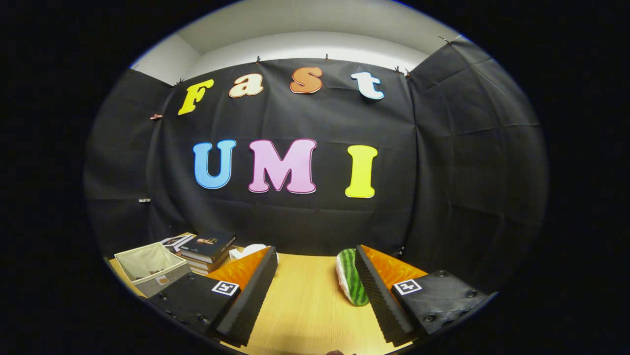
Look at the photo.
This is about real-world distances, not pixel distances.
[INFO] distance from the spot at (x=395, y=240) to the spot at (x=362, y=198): 38.9 cm
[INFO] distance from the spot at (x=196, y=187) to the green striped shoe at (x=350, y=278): 98.3 cm
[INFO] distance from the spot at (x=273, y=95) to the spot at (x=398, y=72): 96.8 cm
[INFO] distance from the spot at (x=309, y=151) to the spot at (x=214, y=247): 67.6 cm
